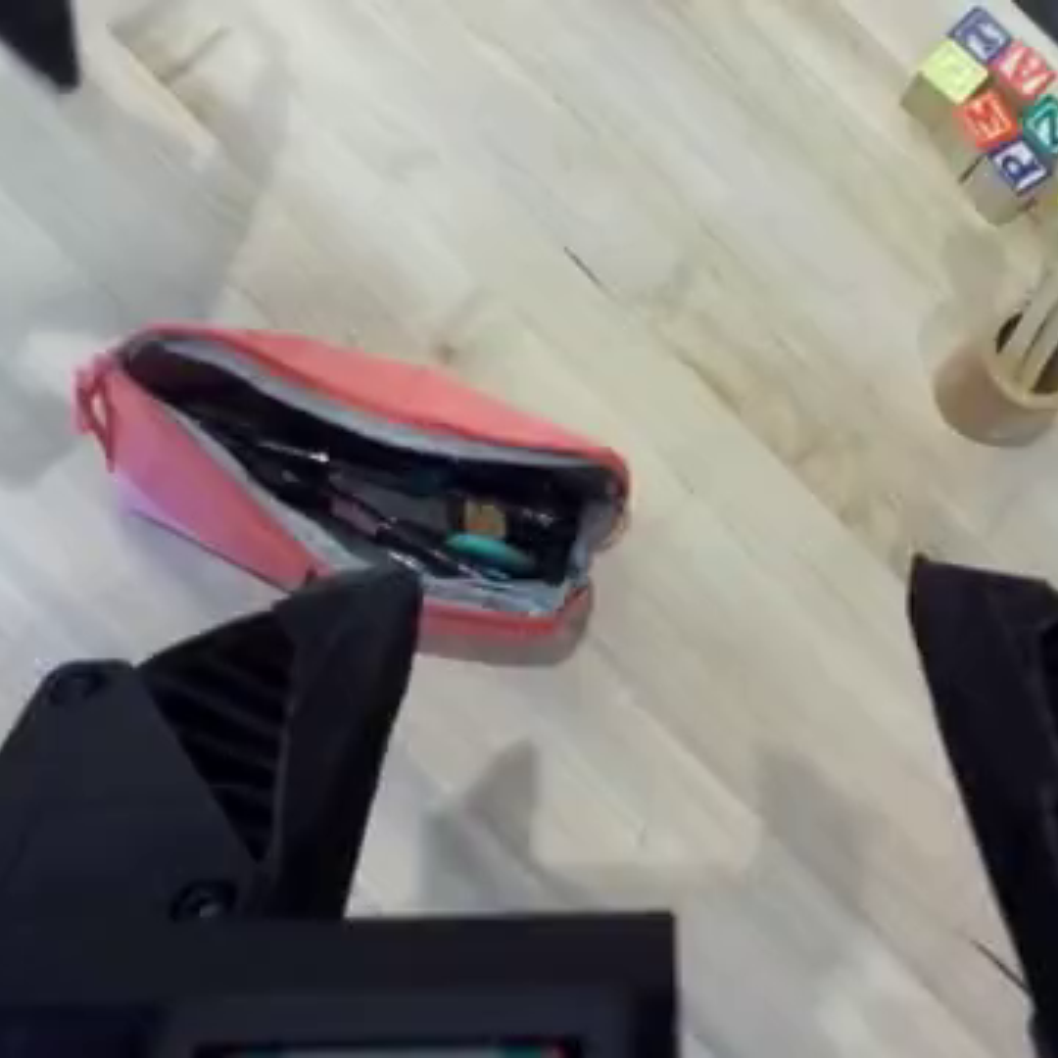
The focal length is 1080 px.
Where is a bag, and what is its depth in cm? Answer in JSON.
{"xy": [339, 486], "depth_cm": 47.9}
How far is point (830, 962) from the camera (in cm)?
49.6
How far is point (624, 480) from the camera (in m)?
0.461
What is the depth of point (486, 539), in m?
0.477
